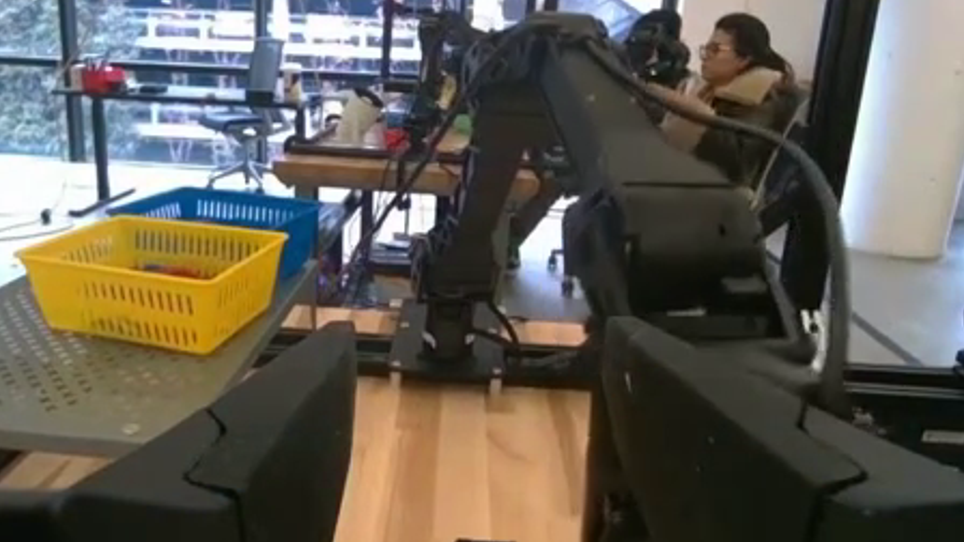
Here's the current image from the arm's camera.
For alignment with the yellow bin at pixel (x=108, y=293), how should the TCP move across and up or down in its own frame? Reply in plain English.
To center the yellow bin at pixel (x=108, y=293) on the tool axis, the gripper moves 21.9 centimetres to the left and 14.0 centimetres down.
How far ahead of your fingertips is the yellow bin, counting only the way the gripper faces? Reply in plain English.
The along-axis distance from the fingertips to the yellow bin works out to 31.5 centimetres.
